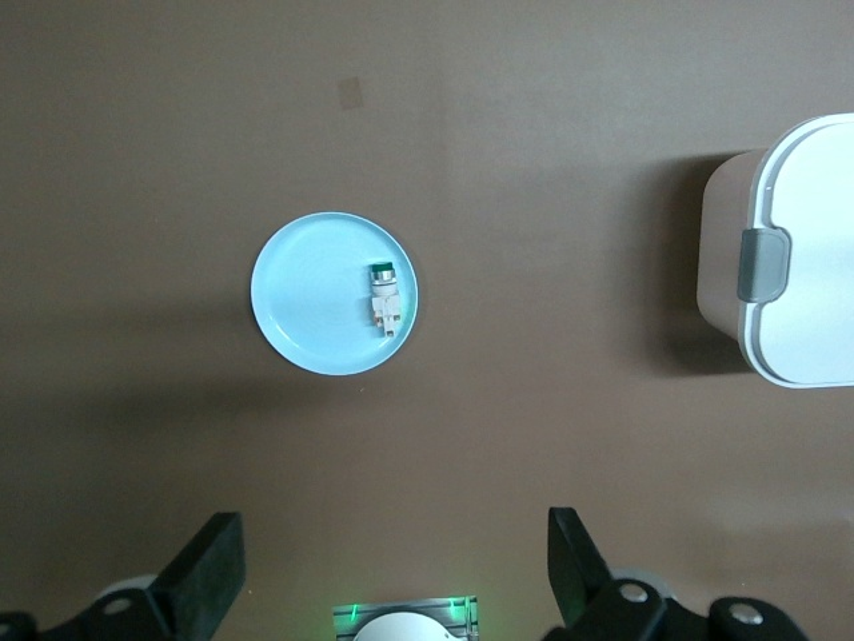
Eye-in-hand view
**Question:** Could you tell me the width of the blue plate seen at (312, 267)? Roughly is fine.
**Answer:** Approximately 185mm.

